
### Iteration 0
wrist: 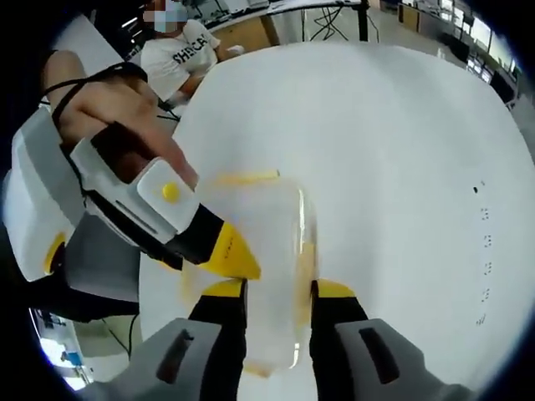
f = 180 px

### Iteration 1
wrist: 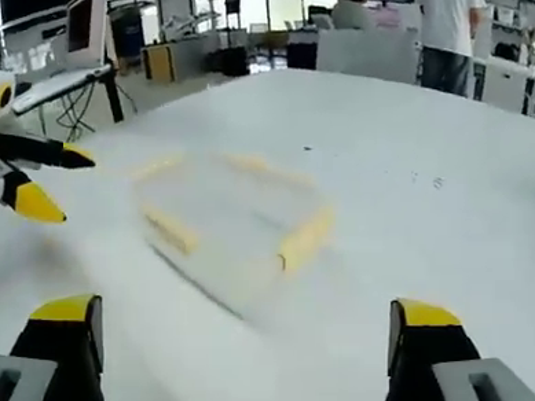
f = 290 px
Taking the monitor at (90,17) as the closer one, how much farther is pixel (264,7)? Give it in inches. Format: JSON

{"estimate_in": 173.7}

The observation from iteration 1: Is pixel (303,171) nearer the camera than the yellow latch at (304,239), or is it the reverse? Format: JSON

{"estimate": "yellow latch at (304,239)"}

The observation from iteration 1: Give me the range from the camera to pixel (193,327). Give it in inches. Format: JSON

{"estimate_in": 8.5}

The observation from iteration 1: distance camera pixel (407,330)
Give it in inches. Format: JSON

{"estimate_in": 3.3}

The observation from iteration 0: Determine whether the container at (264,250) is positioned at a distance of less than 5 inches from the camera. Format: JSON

{"estimate": false}

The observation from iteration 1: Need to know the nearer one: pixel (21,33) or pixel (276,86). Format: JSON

{"estimate": "pixel (276,86)"}

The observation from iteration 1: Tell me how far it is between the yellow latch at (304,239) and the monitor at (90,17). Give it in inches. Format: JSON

{"estimate_in": 32.1}

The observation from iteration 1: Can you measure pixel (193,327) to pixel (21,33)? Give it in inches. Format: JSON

{"estimate_in": 246.8}

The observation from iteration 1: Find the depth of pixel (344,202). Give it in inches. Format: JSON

{"estimate_in": 13.5}

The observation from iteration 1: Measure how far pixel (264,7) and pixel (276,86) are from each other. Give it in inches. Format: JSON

{"estimate_in": 214.6}

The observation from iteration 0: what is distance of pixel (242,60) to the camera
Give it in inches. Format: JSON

{"estimate_in": 15.6}

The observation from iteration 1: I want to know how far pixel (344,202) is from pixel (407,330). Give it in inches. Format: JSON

{"estimate_in": 10.5}

